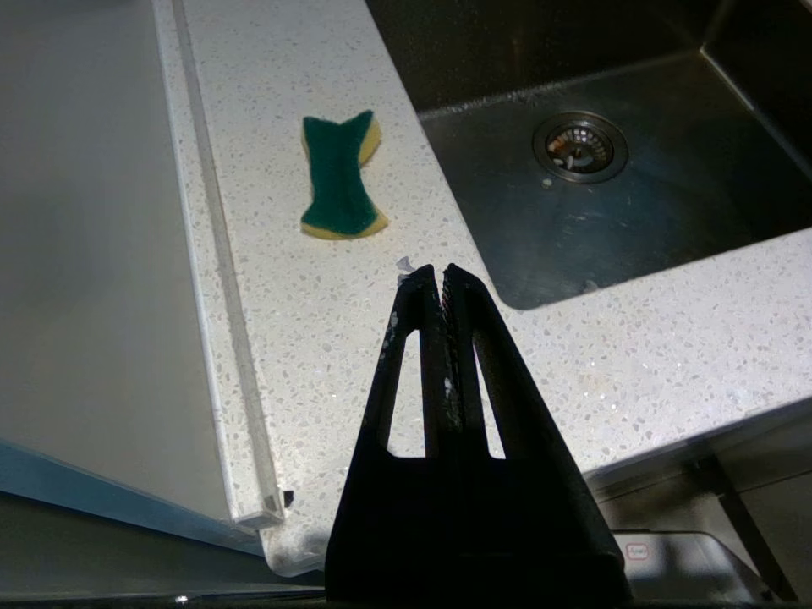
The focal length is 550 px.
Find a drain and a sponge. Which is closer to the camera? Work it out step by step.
Drain: pixel (581, 149), depth ≈ 67.7 cm
Sponge: pixel (341, 216), depth ≈ 34.9 cm
Comparison: 34.9 < 67.7
Closer to the camera: sponge
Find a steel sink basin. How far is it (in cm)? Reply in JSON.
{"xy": [660, 129], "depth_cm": 68.7}
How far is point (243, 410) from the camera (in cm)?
27.7
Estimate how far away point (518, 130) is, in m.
0.703
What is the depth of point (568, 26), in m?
0.666
